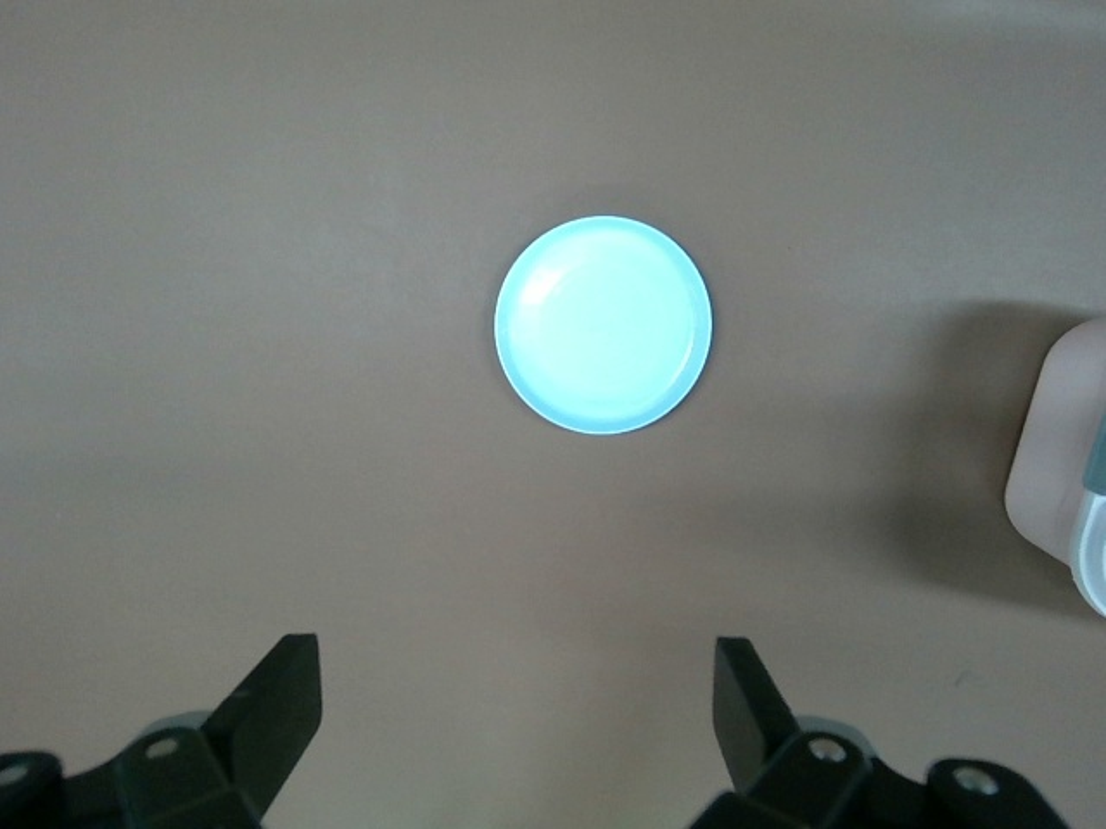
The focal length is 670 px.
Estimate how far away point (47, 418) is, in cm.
64.8
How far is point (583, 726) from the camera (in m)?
0.647
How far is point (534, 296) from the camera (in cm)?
58.4
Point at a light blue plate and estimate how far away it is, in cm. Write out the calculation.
Position in the image: (605, 303)
Edge pixels: (603, 216), (603, 434)
Span in pixels = 434 − 216 = 218 px
Physical span ≈ 18.7 cm
Distance from the camera = focal length × physical span / span in pixels = 670 × 18.7 / 218 = 57.5 cm
